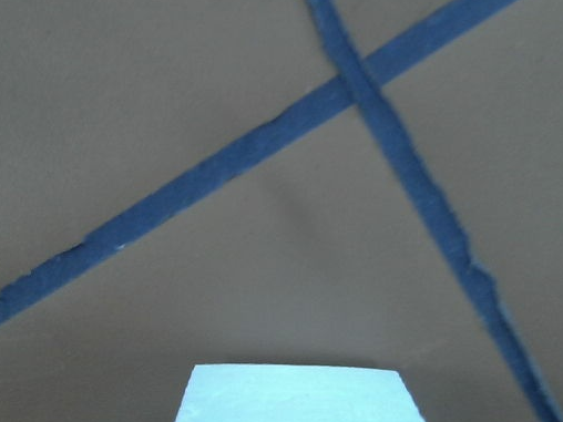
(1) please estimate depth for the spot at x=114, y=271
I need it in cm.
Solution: Close to 16.2 cm.
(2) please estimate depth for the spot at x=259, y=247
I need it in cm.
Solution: Close to 16.0 cm.
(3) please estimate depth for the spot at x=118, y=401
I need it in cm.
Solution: Close to 16.7 cm.
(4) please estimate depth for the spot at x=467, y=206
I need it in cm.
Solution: Close to 15.7 cm.
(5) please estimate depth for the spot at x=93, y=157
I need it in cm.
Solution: Close to 15.7 cm.
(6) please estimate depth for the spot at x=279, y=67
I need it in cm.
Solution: Close to 15.3 cm.
